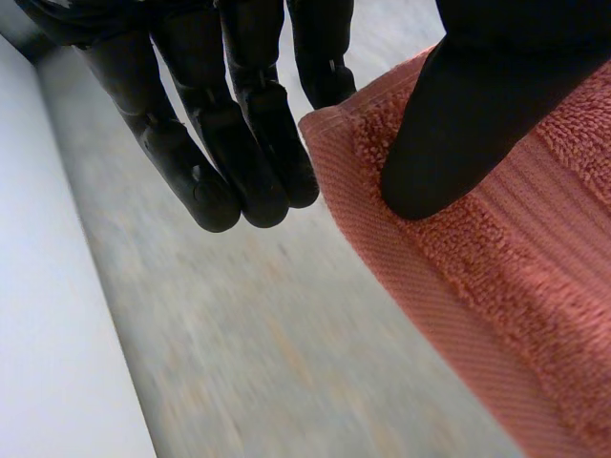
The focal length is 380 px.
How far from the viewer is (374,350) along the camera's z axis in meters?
0.37

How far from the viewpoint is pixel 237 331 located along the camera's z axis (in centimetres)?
40.5

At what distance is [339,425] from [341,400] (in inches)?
0.89

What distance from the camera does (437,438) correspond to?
1.109ft

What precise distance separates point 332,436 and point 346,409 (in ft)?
0.09

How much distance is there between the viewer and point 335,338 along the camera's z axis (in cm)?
37.8

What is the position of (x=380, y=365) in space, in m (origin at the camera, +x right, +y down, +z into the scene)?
(0.072, 0.130, 0.362)

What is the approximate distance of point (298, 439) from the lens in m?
0.36

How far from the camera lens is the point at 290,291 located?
0.40 m

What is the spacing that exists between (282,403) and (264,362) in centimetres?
4.4

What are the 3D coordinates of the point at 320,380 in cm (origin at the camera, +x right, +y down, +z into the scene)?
(1.4, 14.7, 37.2)

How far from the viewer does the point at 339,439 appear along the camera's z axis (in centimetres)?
35.5

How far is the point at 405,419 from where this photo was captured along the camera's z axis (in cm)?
34.6

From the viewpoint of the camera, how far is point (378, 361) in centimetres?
36.3

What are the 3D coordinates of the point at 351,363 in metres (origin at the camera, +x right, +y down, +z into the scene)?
(0.045, 0.129, 0.368)
